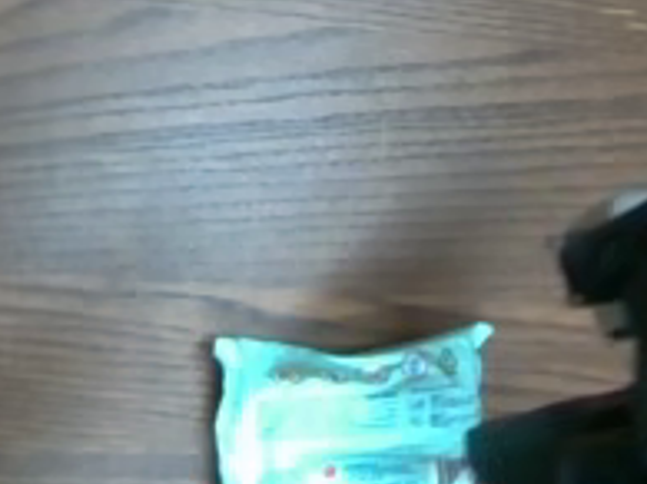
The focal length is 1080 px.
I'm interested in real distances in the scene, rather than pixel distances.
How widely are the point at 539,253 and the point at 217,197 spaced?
0.154 meters

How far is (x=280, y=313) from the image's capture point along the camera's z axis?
478 mm

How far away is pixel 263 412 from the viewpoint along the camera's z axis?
1.524 ft

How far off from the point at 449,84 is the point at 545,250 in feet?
0.295

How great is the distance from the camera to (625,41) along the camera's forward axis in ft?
1.714

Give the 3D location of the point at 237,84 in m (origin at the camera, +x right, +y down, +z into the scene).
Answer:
(-0.039, -0.070, 0.473)

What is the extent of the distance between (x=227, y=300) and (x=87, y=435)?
8.1 cm

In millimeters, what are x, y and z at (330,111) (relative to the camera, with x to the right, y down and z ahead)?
(3, -60, 484)

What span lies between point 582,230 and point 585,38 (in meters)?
0.213

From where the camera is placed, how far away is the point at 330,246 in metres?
0.484

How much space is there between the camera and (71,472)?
45.6 centimetres

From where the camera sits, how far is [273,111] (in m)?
0.478

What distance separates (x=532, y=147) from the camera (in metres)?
0.510

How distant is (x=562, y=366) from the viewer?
0.513 meters

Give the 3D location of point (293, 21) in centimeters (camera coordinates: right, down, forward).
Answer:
(-1.4, -10.0, 48.0)

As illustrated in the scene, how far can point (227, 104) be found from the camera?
47.2cm
